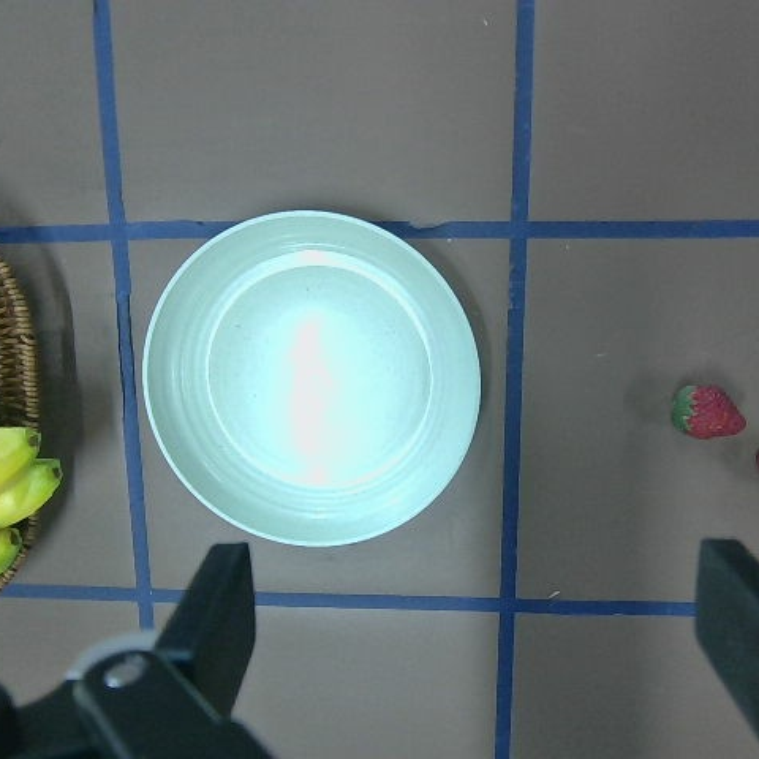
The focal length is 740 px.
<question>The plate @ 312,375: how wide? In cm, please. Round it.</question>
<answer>20</answer>
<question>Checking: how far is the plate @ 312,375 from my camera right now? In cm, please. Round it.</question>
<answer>44</answer>
